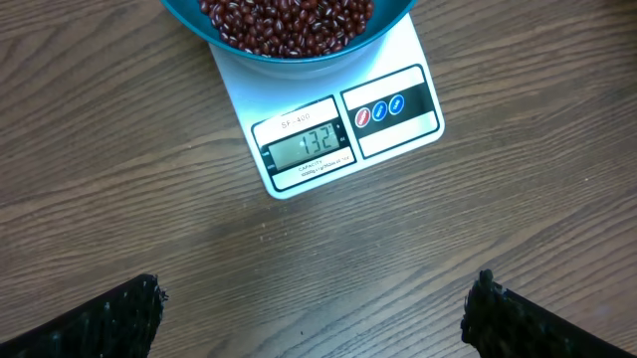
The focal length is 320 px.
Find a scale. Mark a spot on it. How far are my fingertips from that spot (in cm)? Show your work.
Where the fingertips would meet: at (316, 294), depth ≈ 9.5 cm
Scale: at (338, 118), depth ≈ 25.0 cm
Forward = object depth - fingertip depth = 25.0 - 9.5 = 15.5 cm
Right of the fingertips ≈ 1.6 cm
Down from the fingertips ≈ -8.1 cm
Total distance = √(forward² + right² + down²) = √(15.5² + 1.6² + (-8.1)²) = 17.6 cm
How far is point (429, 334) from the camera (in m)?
0.279
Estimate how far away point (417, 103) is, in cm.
25.5
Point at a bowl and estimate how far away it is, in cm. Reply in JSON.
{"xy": [289, 36], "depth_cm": 20.8}
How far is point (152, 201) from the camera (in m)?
0.262
